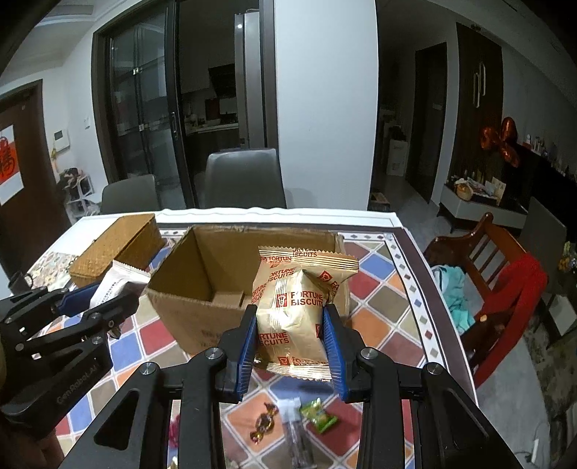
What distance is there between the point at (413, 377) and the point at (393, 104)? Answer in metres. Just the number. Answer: 4.132
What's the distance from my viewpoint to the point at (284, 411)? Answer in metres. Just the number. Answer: 0.224
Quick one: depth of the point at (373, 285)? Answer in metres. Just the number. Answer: 0.424
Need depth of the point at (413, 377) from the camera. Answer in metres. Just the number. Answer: 0.063
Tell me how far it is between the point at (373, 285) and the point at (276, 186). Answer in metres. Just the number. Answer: 0.768
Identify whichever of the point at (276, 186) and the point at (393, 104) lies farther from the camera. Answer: point at (393, 104)
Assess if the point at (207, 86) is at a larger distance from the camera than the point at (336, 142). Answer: yes
